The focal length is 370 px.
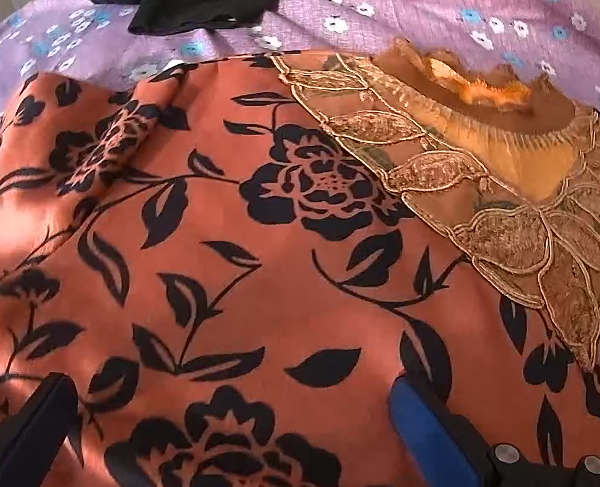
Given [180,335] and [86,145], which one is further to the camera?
[86,145]

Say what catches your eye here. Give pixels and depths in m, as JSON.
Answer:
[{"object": "gold embroidered panel", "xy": [526, 229], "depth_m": 0.163}]

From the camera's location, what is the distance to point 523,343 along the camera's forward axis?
0.128m

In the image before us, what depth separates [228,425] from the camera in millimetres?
107

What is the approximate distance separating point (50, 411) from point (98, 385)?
3.1cm

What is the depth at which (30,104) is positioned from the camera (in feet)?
0.584

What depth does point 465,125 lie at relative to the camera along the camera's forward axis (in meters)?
0.208

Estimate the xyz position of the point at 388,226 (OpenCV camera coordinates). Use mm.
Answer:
(39, -8, 160)

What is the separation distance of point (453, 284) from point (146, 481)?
5.28 inches

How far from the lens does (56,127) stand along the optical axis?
17.7cm

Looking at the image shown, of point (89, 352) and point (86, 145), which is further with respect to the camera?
point (86, 145)

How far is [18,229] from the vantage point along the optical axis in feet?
0.473

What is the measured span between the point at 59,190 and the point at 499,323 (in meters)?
0.213

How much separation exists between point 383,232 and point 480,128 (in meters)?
0.117

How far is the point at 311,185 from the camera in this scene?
173 mm

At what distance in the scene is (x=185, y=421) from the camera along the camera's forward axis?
0.106 m

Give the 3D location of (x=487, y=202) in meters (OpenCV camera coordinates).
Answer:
(0.098, -0.022, 0.173)

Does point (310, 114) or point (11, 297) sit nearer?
point (11, 297)
